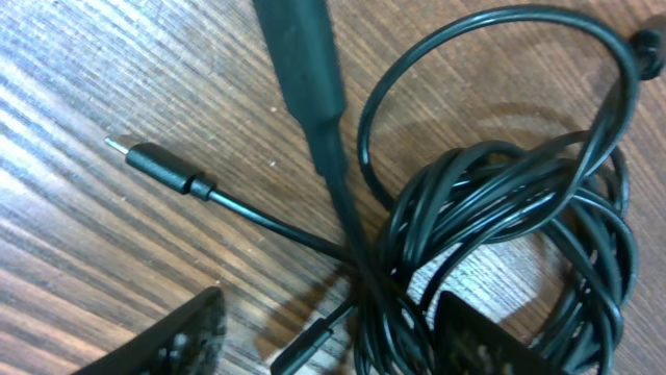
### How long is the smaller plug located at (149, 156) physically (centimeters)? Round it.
3 cm

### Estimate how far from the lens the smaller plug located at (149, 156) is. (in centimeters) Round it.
8 cm

